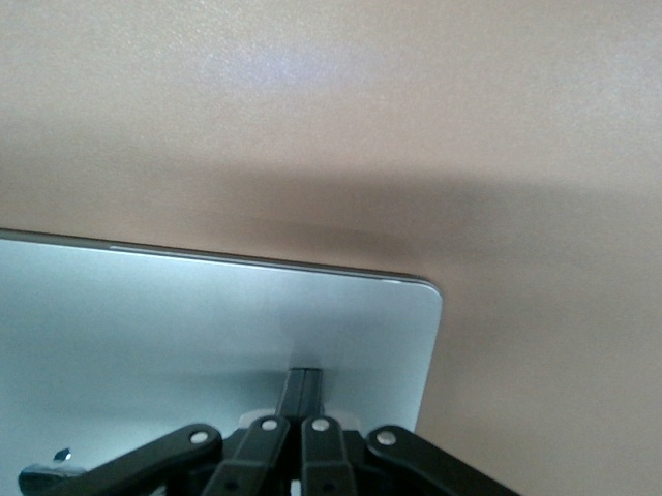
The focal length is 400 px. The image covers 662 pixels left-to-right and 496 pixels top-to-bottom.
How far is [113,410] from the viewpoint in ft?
0.536

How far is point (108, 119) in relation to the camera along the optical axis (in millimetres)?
139

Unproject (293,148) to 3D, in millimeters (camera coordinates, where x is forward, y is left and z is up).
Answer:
(144, 14, 36)

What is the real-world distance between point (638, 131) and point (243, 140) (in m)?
0.144

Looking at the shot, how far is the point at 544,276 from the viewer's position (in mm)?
161

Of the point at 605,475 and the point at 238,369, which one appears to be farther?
the point at 605,475

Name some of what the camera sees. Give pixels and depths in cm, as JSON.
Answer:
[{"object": "lid", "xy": [207, 320], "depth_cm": 15.3}]

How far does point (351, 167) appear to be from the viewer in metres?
0.146

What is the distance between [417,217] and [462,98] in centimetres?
4.5

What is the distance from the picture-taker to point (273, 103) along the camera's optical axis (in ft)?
0.457

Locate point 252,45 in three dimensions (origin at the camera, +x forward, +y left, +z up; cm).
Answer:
(13.4, 2.7, 6.9)

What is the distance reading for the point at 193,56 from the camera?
13.4cm

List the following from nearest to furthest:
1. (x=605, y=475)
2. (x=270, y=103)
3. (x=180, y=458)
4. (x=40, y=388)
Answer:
1. (x=180, y=458)
2. (x=270, y=103)
3. (x=40, y=388)
4. (x=605, y=475)

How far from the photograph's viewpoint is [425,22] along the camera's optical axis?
0.437ft

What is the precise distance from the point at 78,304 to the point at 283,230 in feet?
0.271

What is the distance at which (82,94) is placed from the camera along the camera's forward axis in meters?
0.136

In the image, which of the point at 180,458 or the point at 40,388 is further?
the point at 40,388

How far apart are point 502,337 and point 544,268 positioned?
34mm
